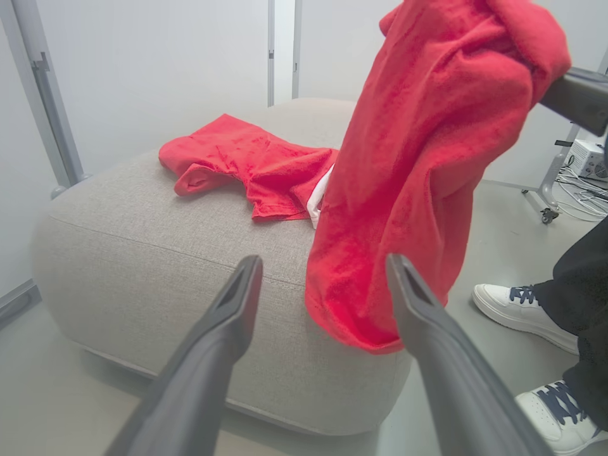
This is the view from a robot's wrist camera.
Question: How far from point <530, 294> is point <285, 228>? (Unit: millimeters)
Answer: 637

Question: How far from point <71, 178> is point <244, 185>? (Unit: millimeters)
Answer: 525

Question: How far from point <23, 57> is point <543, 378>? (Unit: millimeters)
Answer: 1163

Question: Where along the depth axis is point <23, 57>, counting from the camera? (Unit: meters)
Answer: 0.56

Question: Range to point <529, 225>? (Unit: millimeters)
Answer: 1092

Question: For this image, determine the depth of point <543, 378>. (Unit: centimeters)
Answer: 59

